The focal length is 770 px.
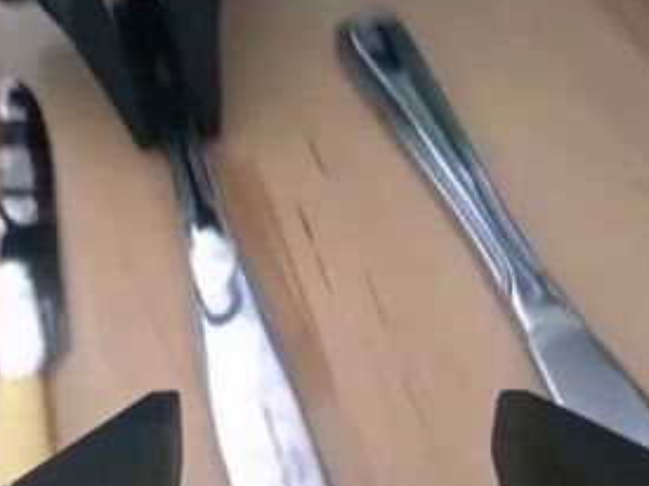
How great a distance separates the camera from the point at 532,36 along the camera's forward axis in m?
0.22

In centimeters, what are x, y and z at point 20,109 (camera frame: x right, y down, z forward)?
(-9.1, -4.0, 22.5)

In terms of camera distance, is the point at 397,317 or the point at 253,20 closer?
the point at 397,317

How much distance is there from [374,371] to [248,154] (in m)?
0.07

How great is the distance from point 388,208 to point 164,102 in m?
0.07

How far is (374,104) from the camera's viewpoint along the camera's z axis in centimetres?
21.3

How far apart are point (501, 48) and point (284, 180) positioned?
7.3 centimetres

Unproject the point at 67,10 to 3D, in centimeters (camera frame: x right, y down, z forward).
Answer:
(-6.9, -6.2, 20.3)

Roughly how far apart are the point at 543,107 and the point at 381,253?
0.06 metres

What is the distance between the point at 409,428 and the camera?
161 mm

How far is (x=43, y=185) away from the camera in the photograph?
20.7 centimetres

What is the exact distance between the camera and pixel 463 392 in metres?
0.16

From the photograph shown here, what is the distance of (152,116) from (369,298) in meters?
0.08

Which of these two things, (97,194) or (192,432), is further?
(97,194)

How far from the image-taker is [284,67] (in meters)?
0.23

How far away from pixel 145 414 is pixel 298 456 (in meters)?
0.07

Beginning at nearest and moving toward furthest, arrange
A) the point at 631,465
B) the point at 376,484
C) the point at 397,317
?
the point at 631,465 < the point at 376,484 < the point at 397,317

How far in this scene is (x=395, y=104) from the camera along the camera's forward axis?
208 mm

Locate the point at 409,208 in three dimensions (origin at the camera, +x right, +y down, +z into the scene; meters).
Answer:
(0.021, -0.008, 0.192)

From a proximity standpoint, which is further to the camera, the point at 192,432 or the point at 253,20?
the point at 253,20

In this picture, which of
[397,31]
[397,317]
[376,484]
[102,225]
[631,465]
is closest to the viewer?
[631,465]

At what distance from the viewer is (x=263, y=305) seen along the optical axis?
180mm

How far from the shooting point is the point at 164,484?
89 mm
